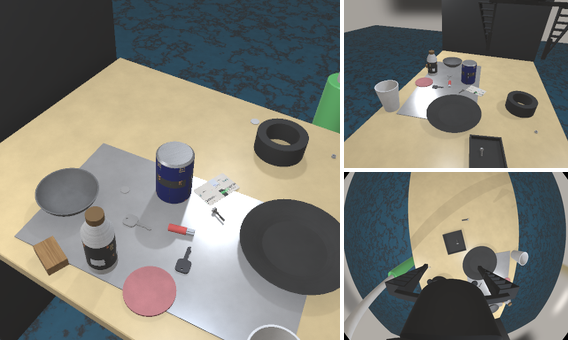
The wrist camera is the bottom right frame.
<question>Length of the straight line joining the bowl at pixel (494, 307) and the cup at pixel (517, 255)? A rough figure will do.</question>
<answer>50 centimetres</answer>
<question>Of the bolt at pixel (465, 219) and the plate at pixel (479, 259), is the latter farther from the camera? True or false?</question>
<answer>true</answer>
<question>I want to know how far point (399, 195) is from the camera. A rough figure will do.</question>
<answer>96 centimetres</answer>
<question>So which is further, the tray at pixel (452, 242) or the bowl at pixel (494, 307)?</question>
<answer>the bowl</answer>
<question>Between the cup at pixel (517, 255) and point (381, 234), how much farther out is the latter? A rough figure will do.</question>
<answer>73 centimetres</answer>
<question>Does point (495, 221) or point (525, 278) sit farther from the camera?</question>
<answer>point (525, 278)</answer>
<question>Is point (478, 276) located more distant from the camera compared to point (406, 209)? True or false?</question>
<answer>false</answer>
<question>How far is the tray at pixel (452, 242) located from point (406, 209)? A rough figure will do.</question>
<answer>119 centimetres</answer>
